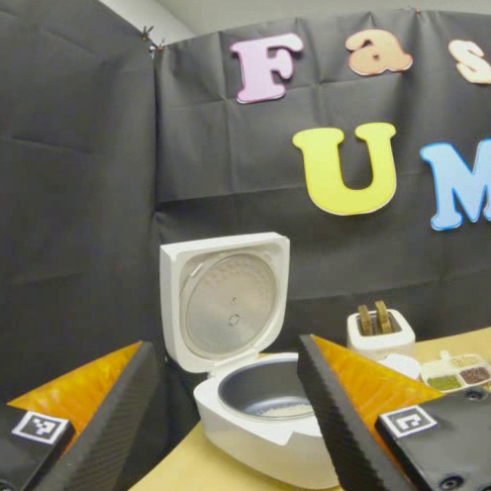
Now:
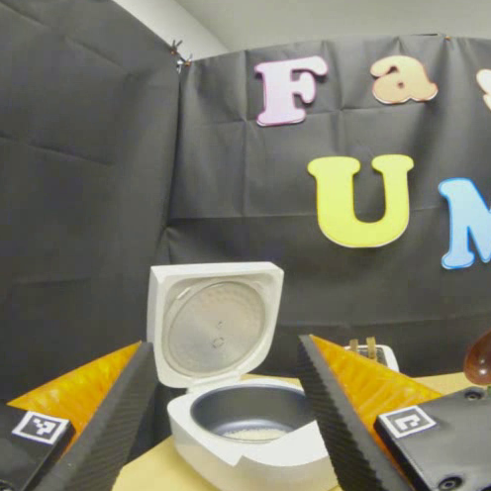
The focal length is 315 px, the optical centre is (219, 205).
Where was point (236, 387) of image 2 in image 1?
[257, 365]
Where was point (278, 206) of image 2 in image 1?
[266, 180]
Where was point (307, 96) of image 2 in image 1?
[285, 72]
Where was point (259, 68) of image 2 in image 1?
[235, 48]
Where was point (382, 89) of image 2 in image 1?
[358, 62]
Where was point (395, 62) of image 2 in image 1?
[369, 36]
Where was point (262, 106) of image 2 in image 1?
[241, 84]
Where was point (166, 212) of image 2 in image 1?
[154, 196]
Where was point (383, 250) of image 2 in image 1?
[374, 216]
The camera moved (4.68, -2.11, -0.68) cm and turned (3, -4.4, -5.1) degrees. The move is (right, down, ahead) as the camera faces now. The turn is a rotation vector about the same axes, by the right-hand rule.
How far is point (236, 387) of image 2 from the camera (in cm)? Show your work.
Match in image 1: (257, 365)
Lens distortion: too large to triangulate
Depth ≈ 51.8 cm
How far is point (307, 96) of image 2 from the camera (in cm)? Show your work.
Match in image 1: (285, 72)
Lens distortion: too large to triangulate
Depth ≈ 111.5 cm
